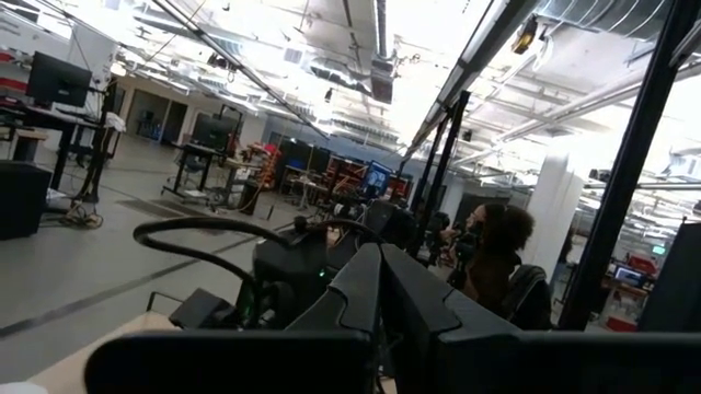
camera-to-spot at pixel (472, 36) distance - 2.5 m
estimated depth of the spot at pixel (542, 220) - 4.5 m
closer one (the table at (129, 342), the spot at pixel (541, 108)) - The table at (129, 342)
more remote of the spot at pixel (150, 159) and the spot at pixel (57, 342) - The spot at pixel (150, 159)
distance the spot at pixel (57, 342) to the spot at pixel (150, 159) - 4.7 m
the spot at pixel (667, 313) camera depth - 2.3 m
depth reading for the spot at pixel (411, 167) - 5.5 m
